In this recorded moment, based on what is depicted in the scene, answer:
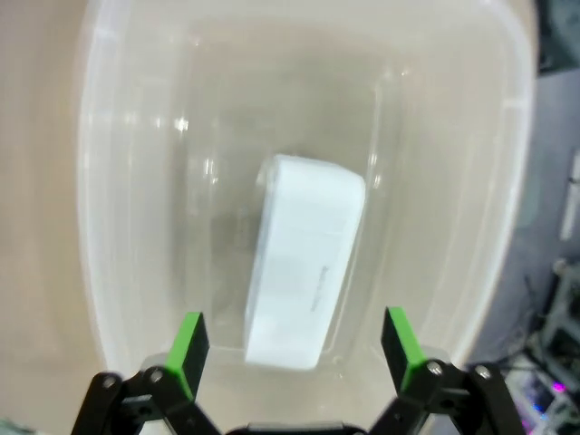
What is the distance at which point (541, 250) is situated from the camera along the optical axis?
1457 millimetres

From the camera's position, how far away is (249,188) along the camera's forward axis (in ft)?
0.77

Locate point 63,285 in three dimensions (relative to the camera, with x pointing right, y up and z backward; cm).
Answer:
(-19.9, -5.5, -24.0)

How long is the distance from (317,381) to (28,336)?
308 mm

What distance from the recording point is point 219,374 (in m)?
0.29

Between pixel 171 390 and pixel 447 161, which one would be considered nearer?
pixel 171 390

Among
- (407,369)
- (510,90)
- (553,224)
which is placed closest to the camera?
(407,369)

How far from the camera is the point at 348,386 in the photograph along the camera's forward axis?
298 millimetres

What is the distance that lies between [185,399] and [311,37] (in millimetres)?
221

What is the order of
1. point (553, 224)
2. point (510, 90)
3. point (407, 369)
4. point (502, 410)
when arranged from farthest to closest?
point (553, 224) > point (510, 90) > point (407, 369) > point (502, 410)

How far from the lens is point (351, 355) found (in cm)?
29.5

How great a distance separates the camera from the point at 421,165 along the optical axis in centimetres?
23.2

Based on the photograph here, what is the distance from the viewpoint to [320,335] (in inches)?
7.62

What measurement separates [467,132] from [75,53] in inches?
11.02

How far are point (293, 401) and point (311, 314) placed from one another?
0.18 meters

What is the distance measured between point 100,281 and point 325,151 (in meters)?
0.21

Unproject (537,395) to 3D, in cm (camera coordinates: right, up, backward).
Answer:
(170.4, -118.4, -156.5)

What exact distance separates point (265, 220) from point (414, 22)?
0.16 m

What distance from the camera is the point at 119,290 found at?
0.813ft

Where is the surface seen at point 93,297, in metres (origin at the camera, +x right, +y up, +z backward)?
(-0.170, -0.065, -0.247)

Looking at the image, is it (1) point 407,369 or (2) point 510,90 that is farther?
(2) point 510,90

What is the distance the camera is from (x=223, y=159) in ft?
0.74

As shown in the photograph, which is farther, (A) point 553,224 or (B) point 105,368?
(A) point 553,224
